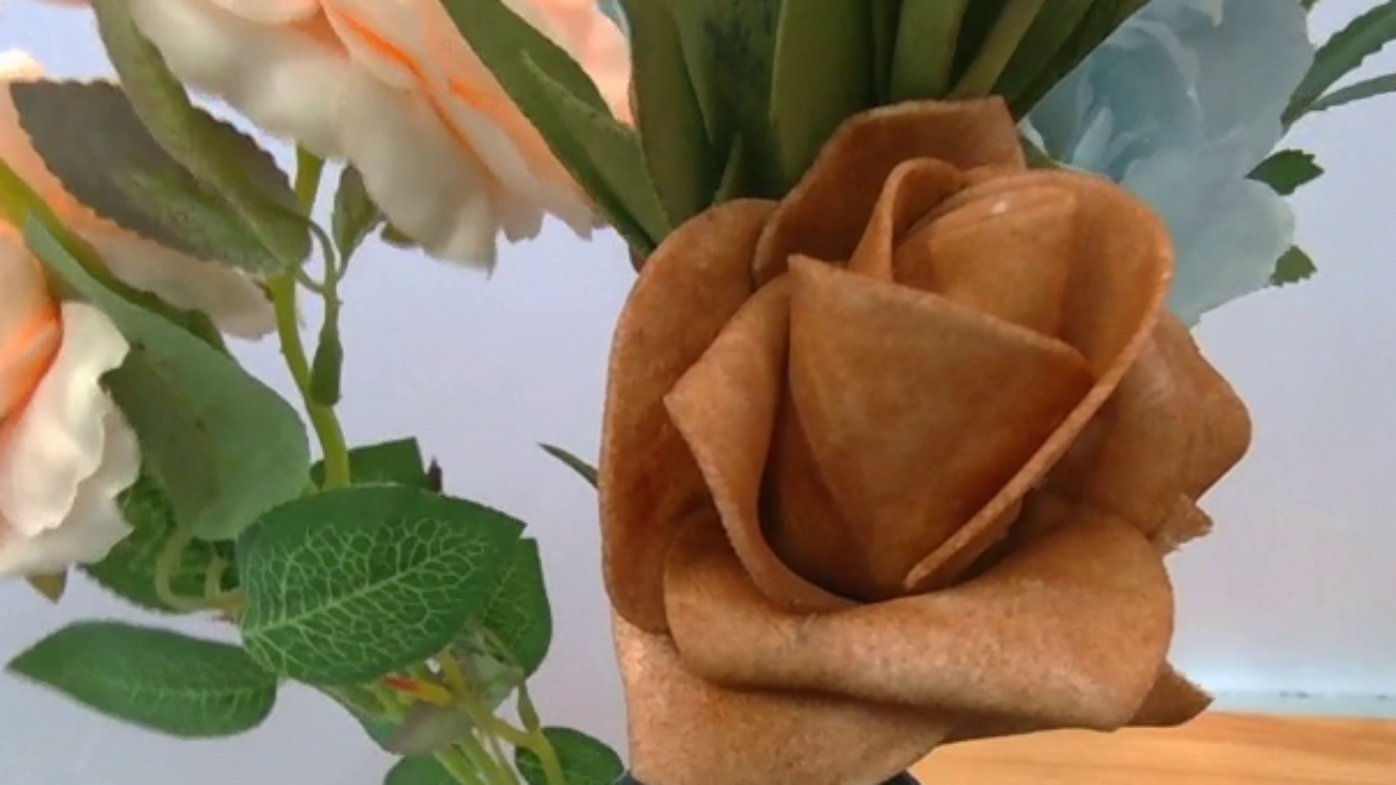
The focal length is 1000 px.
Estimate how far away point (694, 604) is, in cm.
7.5
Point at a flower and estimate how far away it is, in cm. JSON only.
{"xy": [924, 420], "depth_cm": 7.3}
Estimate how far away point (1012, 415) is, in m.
0.073
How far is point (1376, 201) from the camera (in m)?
0.426
